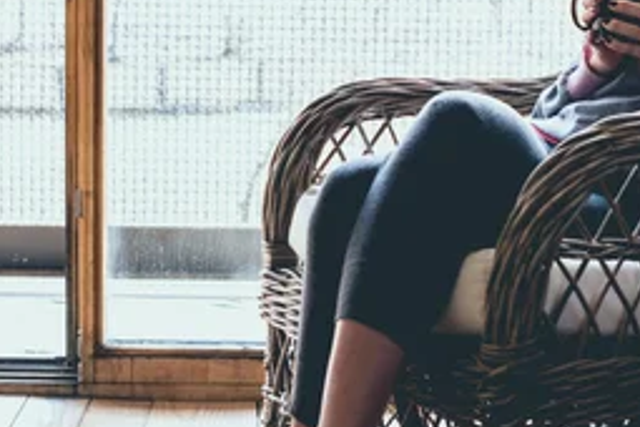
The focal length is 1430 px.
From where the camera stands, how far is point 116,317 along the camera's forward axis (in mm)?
2604

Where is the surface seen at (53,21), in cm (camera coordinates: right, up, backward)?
(-49, 36, -263)

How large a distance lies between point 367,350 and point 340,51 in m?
1.11

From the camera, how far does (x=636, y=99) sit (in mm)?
1824

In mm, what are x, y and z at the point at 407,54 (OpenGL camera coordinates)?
(159, 289, -2583)

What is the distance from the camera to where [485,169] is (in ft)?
5.30

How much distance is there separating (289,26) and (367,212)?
40.7 inches

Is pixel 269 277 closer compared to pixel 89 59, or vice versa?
pixel 269 277

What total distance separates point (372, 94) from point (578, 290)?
550 mm

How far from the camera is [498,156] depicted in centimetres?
163

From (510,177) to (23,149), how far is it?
1.29m

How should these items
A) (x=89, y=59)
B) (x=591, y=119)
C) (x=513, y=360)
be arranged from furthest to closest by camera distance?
(x=89, y=59), (x=591, y=119), (x=513, y=360)

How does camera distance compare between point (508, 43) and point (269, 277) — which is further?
point (508, 43)

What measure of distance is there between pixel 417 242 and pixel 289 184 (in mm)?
401

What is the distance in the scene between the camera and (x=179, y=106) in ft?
8.45

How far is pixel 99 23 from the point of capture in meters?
2.49

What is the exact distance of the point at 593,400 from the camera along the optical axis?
60.8 inches

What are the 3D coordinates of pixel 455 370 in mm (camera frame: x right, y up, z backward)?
(146, -169, -1557)

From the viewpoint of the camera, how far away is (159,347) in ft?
8.44

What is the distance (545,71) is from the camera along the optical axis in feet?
8.51

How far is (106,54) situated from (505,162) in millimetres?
1096

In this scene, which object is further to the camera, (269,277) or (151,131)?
(151,131)

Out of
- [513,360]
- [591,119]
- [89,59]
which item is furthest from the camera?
[89,59]
